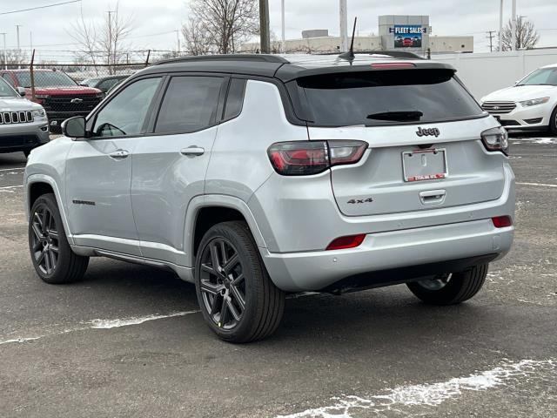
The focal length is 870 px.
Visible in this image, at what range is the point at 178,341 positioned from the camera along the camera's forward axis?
5.28 metres

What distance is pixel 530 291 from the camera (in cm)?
633

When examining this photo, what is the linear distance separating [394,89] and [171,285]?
2706mm

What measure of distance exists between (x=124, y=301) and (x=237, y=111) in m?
1.95

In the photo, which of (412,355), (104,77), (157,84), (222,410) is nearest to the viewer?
(222,410)

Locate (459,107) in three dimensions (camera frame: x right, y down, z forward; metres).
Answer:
(1.10, -0.61, 5.25)

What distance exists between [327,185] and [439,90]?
112cm

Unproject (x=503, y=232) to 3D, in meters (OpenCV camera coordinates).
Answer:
(1.35, 0.14, 5.19)

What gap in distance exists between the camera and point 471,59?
105 feet

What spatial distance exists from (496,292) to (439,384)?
2.11 m

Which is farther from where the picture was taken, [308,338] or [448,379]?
[308,338]

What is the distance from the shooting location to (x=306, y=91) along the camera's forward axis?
4.94 m

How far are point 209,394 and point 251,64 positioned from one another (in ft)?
6.84

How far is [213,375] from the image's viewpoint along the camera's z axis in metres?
4.63

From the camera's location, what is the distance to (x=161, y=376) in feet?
15.2

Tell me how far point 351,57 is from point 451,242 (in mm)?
1364

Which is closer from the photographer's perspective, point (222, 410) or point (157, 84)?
point (222, 410)

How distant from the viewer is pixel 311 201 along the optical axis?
15.2 feet

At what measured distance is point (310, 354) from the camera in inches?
195

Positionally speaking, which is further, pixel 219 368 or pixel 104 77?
pixel 104 77

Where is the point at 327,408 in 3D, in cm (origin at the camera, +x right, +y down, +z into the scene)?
(23, 94, 410)

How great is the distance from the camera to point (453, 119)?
16.7ft

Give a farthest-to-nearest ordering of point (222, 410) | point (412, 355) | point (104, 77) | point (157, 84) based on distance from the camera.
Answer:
1. point (104, 77)
2. point (157, 84)
3. point (412, 355)
4. point (222, 410)
